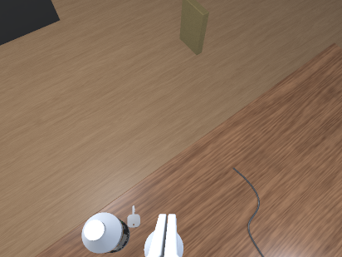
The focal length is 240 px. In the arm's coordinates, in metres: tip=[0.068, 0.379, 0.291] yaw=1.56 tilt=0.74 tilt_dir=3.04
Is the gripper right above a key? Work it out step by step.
Key: pixel (133, 219)
Where the gripper would land if it went straight down: (165, 241)
Gap right in the picture ~ -0.072 m
Gap up in the picture ~ 0.050 m
Picture right, in the arm's axes = (cos(yaw), sin(yaw)) = (cos(1.56), sin(1.56)) = (0.011, 1.000)
Picture up, in the arm's axes = (-sin(yaw), cos(yaw)) = (-1.000, 0.011)
Move = gap right * picture right + gap up * picture up = -0.072 * (0.011, 1.000) + 0.050 * (-1.000, 0.011) = (-0.051, -0.071) m
New position = tip + move = (0.068, 0.379) + (-0.051, -0.071) = (0.017, 0.308) m
Length of the move = sqrt((-0.051)**2 + (-0.071)**2) = 0.087 m
Lined up (within 0.02 m)? 0.087 >= 0.02, so no
